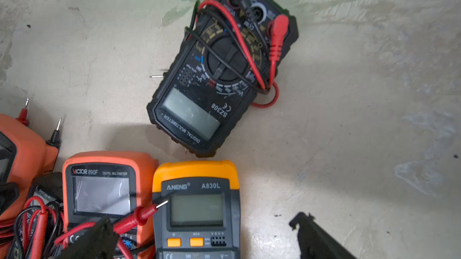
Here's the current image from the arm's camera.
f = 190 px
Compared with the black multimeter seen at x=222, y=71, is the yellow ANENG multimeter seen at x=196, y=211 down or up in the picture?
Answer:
down
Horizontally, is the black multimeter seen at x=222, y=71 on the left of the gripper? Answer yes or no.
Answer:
no
